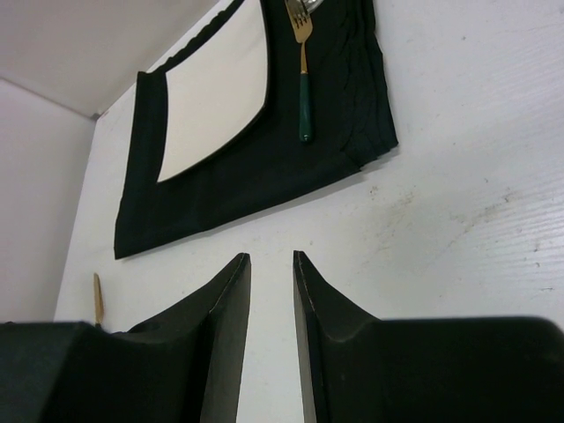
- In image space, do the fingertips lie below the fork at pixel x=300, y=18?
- Yes.
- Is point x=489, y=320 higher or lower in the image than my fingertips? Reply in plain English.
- Point x=489, y=320 is lower in the image.
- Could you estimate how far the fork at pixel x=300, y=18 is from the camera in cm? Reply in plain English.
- Approximately 39.5 centimeters.
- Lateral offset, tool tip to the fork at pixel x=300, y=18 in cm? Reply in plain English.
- Probably 2.7 centimeters to the right.
